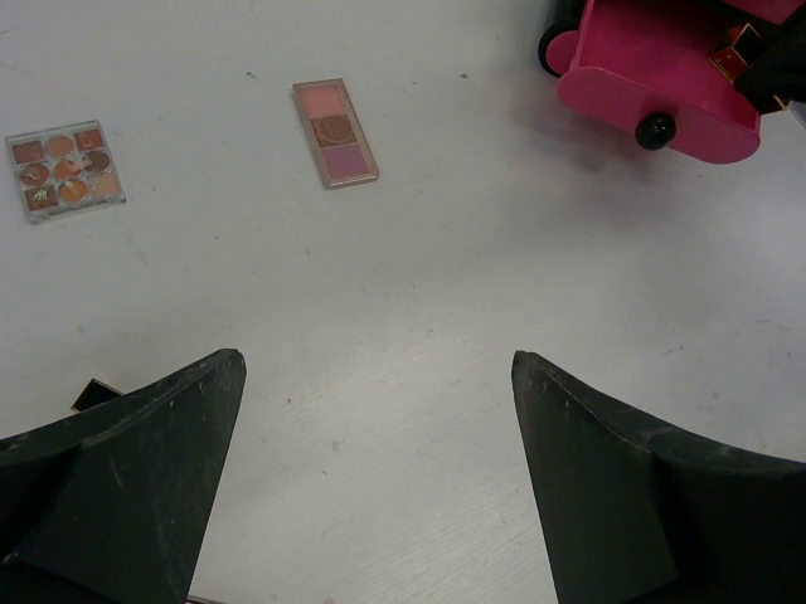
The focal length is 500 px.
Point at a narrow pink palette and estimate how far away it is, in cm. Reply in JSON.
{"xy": [345, 160], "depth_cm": 42.0}
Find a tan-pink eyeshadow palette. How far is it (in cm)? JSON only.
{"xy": [63, 166], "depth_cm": 36.8}
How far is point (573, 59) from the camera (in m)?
0.40
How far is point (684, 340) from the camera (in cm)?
43.7
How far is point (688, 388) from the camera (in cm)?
42.0
